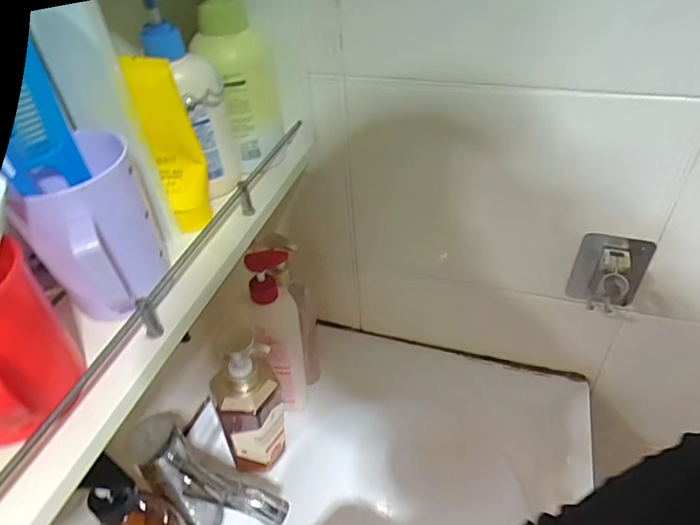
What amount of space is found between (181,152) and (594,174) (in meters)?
0.377

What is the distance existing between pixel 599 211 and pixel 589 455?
0.959 ft

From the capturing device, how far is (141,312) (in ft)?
1.093

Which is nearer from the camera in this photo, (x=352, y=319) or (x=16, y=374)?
(x=16, y=374)

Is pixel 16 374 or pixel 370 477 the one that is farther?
pixel 370 477

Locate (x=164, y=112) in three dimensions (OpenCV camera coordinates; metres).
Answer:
(-0.143, -0.116, 0.378)

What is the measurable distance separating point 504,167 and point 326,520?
0.527m

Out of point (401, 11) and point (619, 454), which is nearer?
point (401, 11)

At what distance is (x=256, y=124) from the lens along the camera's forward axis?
0.481 m

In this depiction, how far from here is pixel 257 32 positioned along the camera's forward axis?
18.68 inches

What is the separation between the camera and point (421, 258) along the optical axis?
32.85 inches

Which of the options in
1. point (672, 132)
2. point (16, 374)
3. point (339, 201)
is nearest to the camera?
point (16, 374)

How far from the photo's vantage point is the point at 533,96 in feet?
1.487

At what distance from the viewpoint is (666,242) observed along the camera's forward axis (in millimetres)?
498

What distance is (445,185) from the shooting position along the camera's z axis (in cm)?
64.7

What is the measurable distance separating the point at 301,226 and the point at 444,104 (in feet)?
0.834

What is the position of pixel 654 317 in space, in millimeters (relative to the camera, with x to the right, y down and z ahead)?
(350, 63, 562)

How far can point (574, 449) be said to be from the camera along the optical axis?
23.05 inches

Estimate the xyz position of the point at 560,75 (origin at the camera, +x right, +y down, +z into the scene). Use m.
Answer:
(0.184, -0.164, 0.428)

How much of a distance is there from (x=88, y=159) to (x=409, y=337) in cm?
50.4

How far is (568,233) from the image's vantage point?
0.522 m

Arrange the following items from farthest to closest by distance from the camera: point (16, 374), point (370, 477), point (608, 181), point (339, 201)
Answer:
point (370, 477) → point (339, 201) → point (608, 181) → point (16, 374)

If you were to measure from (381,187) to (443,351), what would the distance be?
0.832 feet
